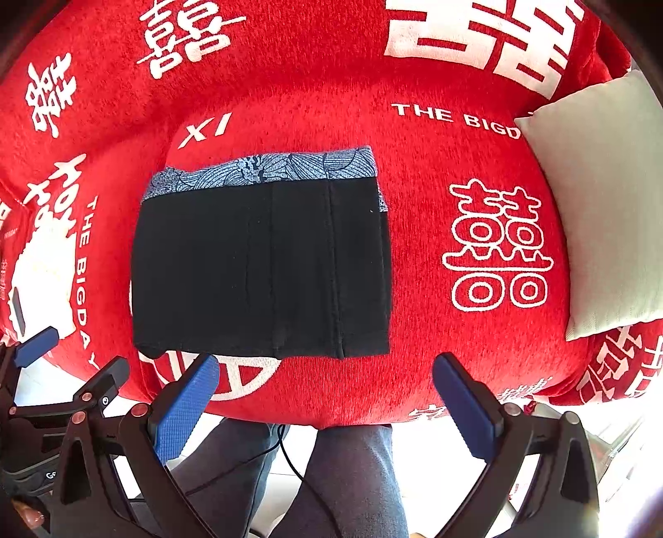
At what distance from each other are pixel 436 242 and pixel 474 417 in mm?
240

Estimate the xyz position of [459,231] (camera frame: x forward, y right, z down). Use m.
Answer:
(0.275, 0.162, -0.062)

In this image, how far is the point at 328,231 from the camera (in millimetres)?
220

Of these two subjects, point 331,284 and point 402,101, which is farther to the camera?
point 402,101

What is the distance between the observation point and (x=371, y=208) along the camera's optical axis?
21.8cm

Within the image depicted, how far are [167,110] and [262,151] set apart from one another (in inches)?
9.25

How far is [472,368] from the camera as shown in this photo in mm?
272

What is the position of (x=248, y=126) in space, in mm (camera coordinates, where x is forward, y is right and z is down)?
(319, -116, -236)

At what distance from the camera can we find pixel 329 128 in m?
0.304

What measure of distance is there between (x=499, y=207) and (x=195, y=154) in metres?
0.457

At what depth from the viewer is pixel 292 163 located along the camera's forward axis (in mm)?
222

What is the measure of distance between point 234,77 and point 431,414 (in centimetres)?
57.5

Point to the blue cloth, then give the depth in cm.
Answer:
(265, 168), 22.7 cm

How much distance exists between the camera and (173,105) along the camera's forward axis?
30.1cm

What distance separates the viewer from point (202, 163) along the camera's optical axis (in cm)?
32.5

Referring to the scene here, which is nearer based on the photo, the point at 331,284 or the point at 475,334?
the point at 331,284

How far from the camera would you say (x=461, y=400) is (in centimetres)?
8.1

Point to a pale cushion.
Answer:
[601, 199]

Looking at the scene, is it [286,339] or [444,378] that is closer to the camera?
[444,378]
